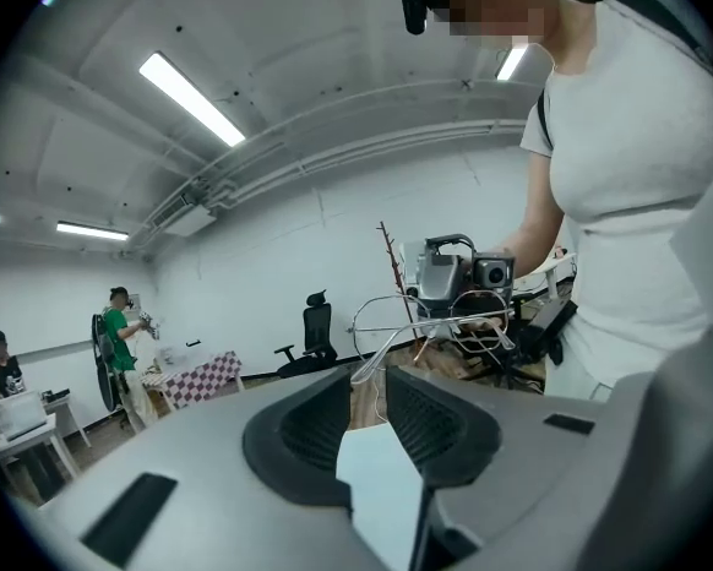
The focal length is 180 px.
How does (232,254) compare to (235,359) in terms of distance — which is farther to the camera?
(232,254)

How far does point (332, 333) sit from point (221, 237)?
2.642 m

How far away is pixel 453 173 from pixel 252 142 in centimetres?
317.7

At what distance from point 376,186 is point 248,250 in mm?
2353

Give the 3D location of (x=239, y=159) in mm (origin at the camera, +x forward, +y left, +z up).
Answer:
(2227, 1802, 1891)

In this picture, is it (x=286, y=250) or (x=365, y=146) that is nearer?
(x=365, y=146)

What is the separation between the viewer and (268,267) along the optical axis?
2.819 meters

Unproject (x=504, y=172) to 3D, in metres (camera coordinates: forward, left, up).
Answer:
(2.429, -2.636, 2.028)

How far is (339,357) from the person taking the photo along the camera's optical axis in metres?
2.720

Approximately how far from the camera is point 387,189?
2.660 metres

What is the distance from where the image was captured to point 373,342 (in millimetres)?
2649

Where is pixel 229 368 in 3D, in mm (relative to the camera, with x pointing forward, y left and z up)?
(1870, 1499, -984)

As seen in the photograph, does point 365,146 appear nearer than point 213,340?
Yes

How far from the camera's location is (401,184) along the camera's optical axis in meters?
2.638

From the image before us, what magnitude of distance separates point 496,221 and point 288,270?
3460mm

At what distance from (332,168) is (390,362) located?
3114mm

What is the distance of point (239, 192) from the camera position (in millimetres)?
2265

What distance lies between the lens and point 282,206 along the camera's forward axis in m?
2.811

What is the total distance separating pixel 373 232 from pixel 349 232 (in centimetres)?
35.0

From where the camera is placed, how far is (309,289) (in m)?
2.763

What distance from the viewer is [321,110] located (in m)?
1.973
